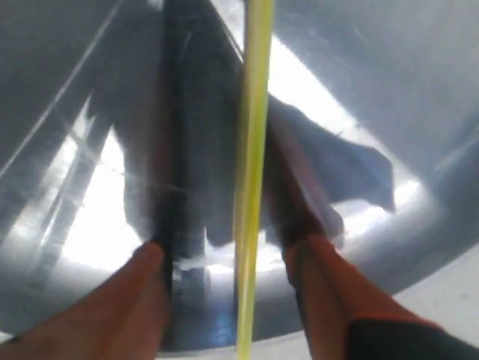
Input: To aim at the stick near (251,188), where should the TCP go, across and up or down in metres? Round it. Use signs: + is right and up.
Output: 0.00, 0.03
